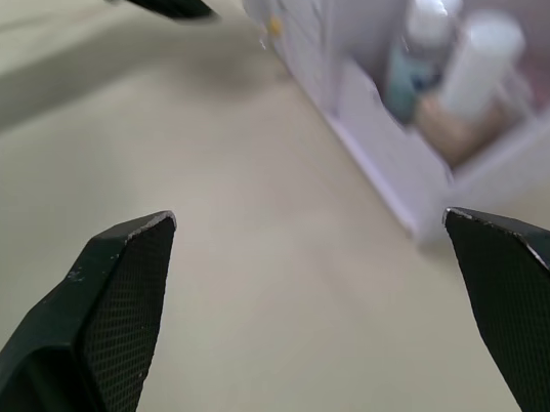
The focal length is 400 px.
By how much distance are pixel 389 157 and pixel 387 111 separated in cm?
2.8

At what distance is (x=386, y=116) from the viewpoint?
228 millimetres

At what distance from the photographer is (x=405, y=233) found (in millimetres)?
259

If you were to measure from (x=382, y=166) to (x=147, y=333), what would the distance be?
200mm

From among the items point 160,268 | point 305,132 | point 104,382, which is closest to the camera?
point 104,382

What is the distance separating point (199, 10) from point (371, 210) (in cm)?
18.0

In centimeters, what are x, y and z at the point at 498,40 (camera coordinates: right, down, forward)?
(9.5, -7.0, 16.7)

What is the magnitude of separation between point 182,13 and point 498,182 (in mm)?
226

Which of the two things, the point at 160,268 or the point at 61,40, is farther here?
the point at 61,40

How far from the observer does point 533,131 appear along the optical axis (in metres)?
0.178

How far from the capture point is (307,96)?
12.39 inches

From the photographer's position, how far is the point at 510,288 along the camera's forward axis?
0.248 ft

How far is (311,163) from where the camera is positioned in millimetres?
288

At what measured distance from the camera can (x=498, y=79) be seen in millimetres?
171

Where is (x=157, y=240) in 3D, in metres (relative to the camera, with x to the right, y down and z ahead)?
(-0.026, 0.008, 0.090)

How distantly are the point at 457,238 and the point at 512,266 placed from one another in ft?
0.080

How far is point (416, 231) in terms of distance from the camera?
240mm

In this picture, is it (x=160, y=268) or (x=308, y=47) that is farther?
(x=308, y=47)

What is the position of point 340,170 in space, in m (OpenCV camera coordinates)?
(0.046, -0.025, 0.283)

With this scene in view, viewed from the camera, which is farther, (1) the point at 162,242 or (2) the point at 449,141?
(2) the point at 449,141

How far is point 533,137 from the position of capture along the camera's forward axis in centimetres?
17.9

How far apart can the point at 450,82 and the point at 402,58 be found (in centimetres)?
3.2

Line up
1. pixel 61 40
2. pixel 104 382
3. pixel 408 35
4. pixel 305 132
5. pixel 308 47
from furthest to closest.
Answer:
pixel 61 40 > pixel 305 132 > pixel 308 47 > pixel 408 35 > pixel 104 382
